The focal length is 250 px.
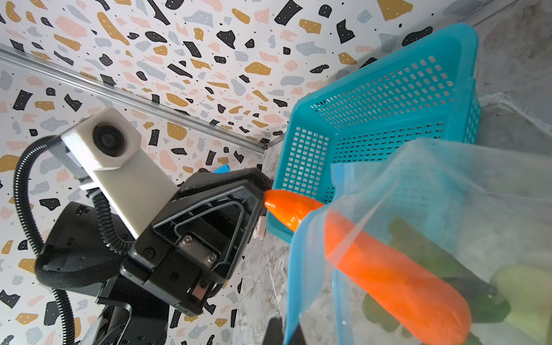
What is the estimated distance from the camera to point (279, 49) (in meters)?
0.516

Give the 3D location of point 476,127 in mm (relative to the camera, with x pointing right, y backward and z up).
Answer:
(228, -276, 48)

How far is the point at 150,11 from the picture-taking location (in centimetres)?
49.4

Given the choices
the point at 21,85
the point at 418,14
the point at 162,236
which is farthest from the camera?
the point at 21,85

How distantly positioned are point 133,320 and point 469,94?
360 millimetres

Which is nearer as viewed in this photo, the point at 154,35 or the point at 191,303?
the point at 191,303

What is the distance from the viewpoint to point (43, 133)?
0.698 meters

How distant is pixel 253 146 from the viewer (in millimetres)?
937

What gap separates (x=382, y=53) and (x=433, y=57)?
0.211m

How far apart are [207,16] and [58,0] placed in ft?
0.976

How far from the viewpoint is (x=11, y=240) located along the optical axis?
2.100 ft

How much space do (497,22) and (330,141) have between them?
0.987ft

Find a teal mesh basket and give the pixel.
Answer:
(375, 104)

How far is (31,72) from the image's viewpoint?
70.3cm

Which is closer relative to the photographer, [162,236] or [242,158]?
[162,236]

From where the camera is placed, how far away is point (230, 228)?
0.178 m

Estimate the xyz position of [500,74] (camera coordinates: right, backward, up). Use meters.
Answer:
(0.267, -0.291, 0.108)

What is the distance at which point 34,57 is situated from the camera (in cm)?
69.4
